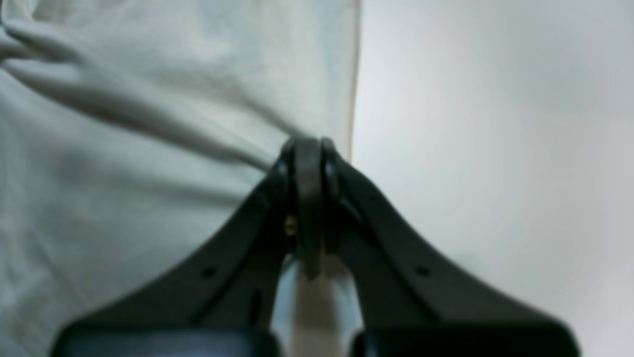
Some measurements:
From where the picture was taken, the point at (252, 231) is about 0.071 m away.
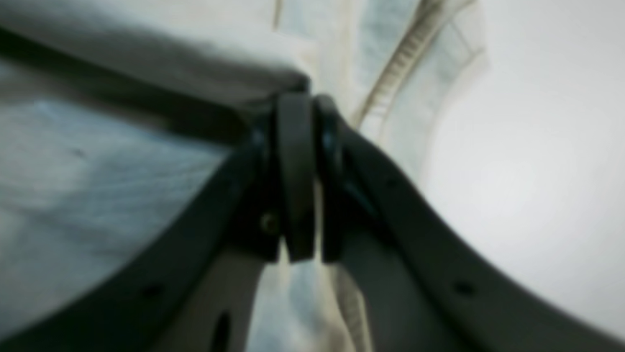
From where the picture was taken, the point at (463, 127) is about 0.154 m away.
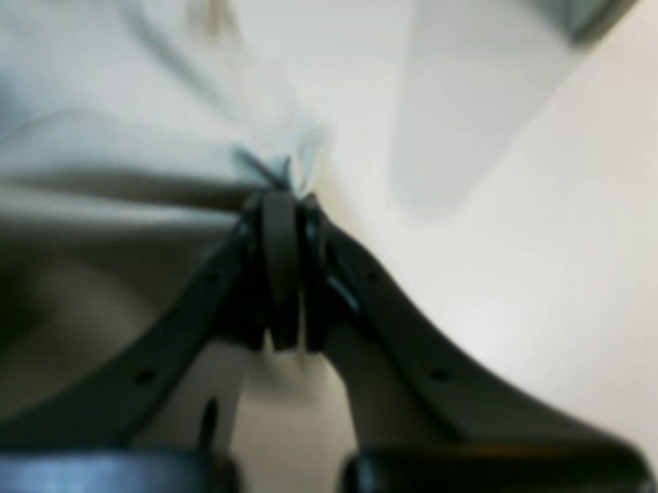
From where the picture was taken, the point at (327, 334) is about 0.097 m away.
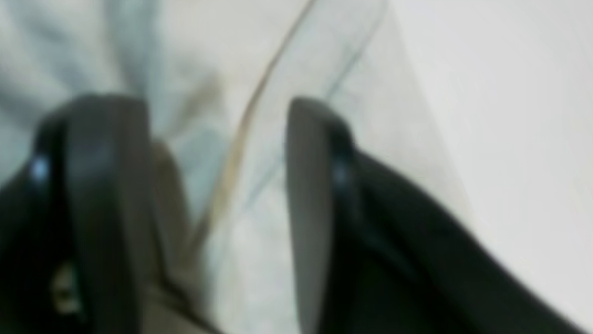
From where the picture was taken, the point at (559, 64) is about 0.160 m away.
